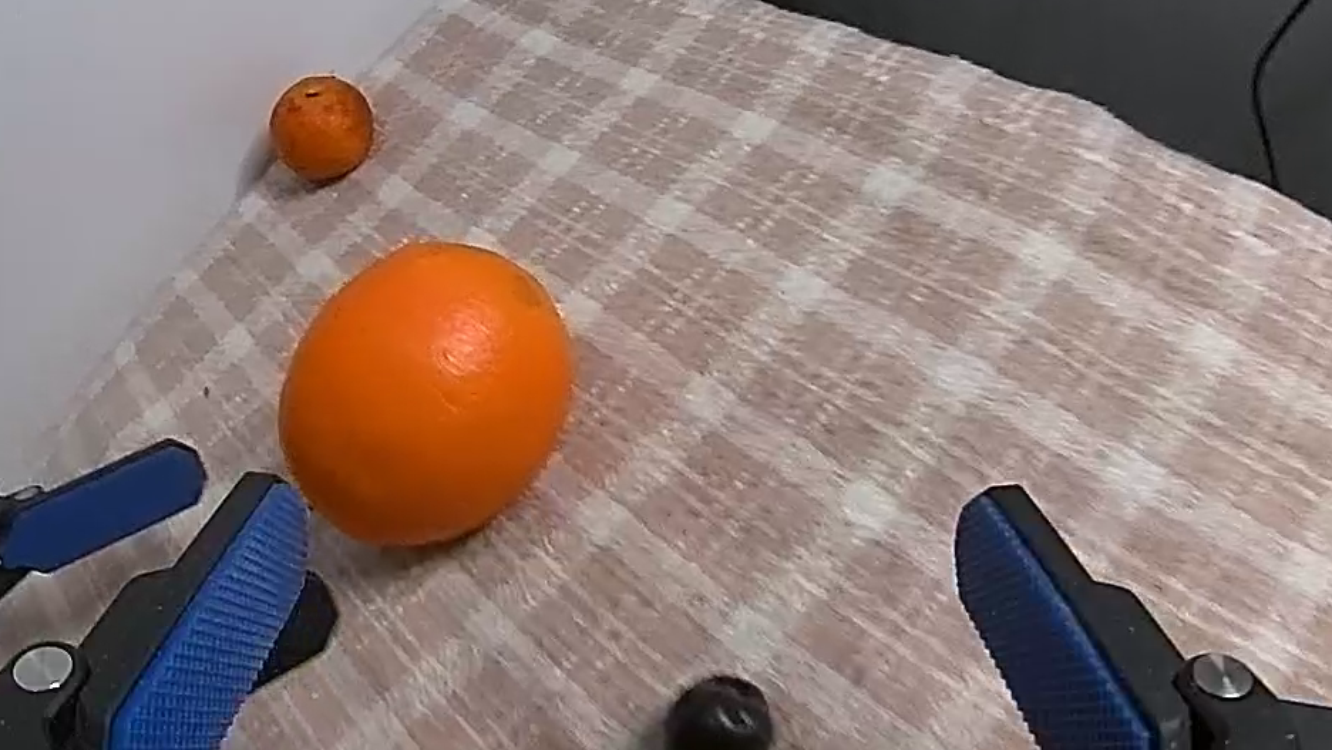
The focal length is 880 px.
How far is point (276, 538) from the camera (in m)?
0.102
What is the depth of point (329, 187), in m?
0.313
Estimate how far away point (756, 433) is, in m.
0.203
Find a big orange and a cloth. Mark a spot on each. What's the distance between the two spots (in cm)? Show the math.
Big orange: pixel (424, 394), depth ≈ 18.0 cm
Cloth: pixel (860, 285), depth ≈ 21.6 cm
Gap in the image plane ≈ 10.4 cm
Depth gap = 21.6 - 18.0 = 3.6 cm
Total distance = sqrt(gap in the image plane^2 + depth gap^2) = sqrt(10.4^2 + 3.6^2) = 11.0 cm
